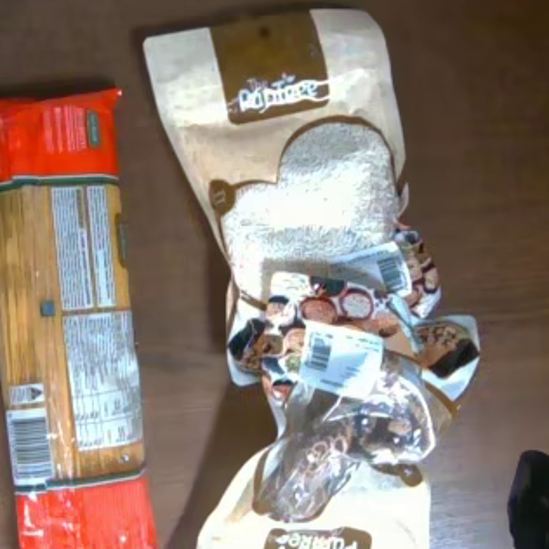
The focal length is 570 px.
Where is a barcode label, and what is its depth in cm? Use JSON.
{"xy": [28, 440], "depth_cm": 33.0}
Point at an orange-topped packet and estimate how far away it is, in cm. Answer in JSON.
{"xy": [44, 141], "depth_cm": 34.0}
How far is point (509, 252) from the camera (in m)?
0.409
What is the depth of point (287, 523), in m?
0.350
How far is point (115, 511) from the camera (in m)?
0.332
